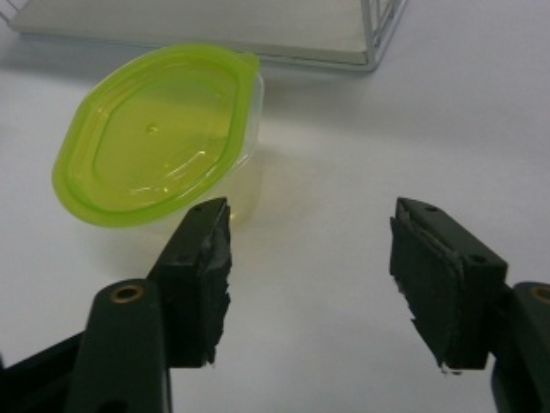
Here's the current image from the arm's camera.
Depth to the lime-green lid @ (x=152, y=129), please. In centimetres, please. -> 18 centimetres.
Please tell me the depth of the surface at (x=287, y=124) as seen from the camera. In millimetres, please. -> 230 millimetres.
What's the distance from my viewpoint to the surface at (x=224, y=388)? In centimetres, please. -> 17 centimetres.
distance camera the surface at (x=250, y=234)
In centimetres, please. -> 20 centimetres.
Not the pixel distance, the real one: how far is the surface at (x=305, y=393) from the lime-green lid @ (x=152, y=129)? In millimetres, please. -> 141 millimetres.
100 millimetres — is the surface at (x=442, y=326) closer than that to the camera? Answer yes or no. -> Yes.
